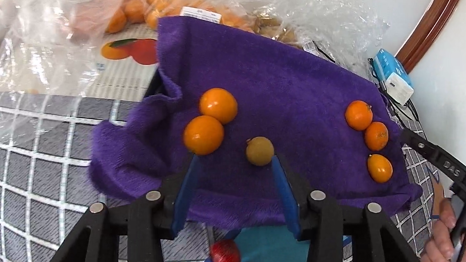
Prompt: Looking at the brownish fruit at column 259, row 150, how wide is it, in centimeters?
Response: 2.5 centimeters

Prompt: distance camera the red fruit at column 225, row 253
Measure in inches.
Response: 4.3 inches

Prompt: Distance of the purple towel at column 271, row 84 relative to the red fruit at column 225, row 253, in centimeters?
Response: 19.6 centimeters

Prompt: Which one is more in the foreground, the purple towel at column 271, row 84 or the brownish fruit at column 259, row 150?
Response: The brownish fruit

